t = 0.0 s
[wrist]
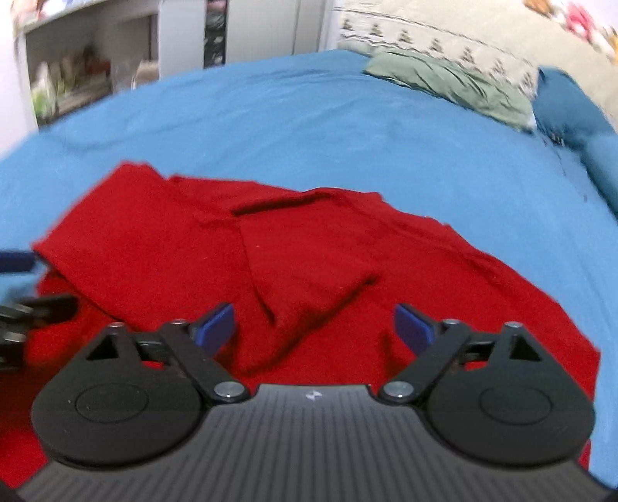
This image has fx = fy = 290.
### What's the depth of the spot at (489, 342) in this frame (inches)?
3.1

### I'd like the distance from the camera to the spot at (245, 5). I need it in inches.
35.5

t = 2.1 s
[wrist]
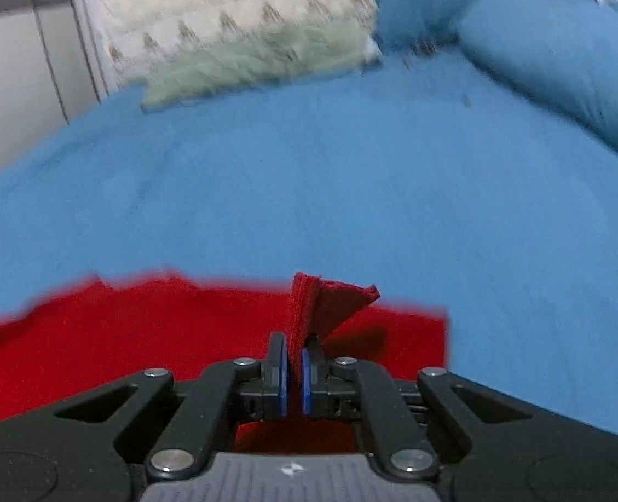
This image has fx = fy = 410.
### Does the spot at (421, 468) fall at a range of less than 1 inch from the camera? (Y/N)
N.

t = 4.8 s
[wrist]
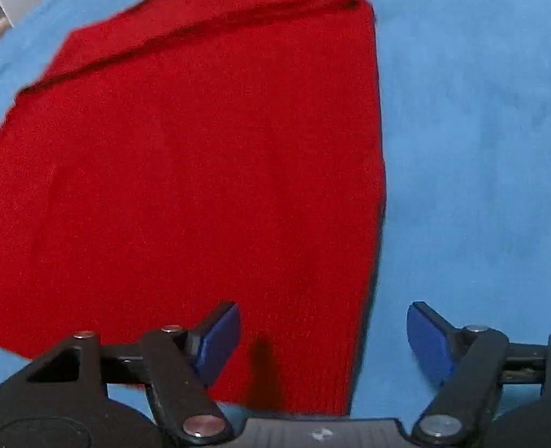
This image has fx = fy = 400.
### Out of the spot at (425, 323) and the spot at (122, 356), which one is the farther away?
spot at (425, 323)

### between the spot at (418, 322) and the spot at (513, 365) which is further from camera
spot at (418, 322)

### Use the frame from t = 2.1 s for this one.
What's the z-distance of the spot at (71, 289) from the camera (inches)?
12.9

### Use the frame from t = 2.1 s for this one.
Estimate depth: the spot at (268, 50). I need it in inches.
38.2

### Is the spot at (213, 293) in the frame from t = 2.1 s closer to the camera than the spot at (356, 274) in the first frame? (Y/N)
N.

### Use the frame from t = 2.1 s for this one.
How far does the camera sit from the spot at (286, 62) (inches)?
38.0

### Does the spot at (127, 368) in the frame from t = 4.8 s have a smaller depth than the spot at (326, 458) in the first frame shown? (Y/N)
N.

